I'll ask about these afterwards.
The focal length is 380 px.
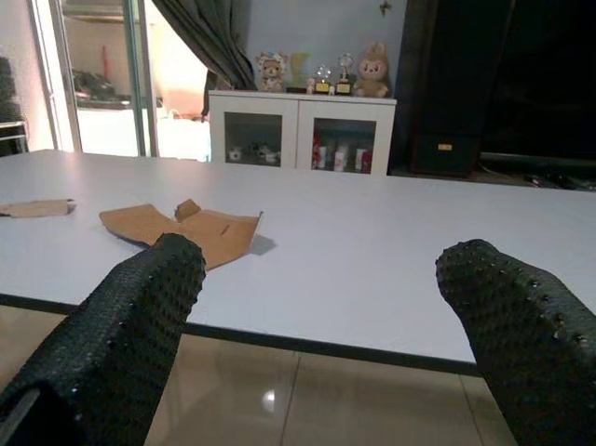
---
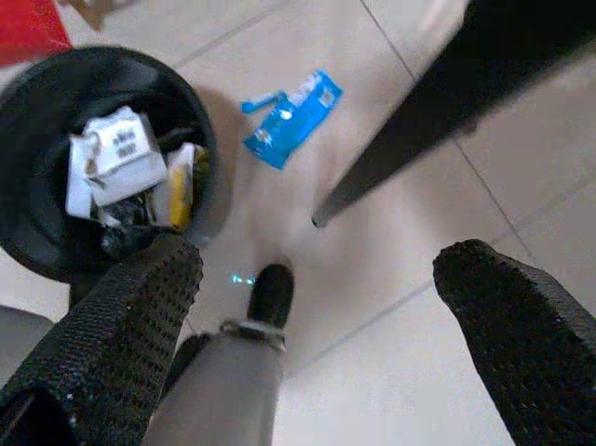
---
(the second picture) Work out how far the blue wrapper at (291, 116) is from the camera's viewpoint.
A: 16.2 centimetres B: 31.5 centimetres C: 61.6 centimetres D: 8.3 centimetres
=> C
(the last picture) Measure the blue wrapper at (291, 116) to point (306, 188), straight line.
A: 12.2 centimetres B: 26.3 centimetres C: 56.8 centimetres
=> A
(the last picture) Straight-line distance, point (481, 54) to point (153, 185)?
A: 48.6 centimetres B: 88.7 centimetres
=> A
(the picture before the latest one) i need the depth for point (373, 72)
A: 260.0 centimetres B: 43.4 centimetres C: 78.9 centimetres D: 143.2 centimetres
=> D
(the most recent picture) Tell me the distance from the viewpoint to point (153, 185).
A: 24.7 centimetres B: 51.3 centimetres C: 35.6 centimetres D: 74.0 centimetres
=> B
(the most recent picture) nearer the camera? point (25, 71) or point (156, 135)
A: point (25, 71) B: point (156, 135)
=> A
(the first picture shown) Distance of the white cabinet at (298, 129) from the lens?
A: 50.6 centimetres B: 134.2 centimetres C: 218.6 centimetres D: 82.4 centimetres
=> B
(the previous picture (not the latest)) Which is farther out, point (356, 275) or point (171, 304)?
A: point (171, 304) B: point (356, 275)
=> B
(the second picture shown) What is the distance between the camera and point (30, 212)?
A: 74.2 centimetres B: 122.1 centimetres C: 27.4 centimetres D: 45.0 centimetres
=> D
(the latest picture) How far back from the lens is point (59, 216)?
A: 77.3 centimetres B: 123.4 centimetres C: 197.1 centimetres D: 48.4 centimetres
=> D
